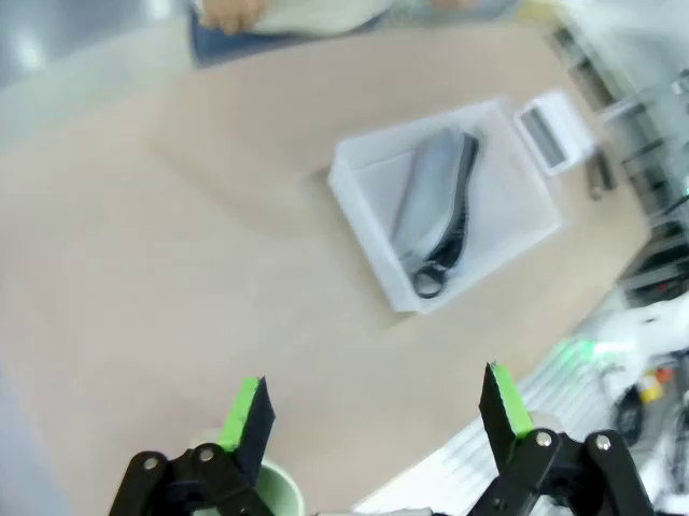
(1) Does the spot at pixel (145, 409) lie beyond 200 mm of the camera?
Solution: Yes
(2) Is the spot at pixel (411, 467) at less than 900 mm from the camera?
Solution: Yes
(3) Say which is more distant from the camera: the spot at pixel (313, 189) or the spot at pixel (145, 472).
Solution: spot at pixel (313, 189)
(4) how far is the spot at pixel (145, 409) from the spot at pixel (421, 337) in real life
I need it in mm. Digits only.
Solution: 344
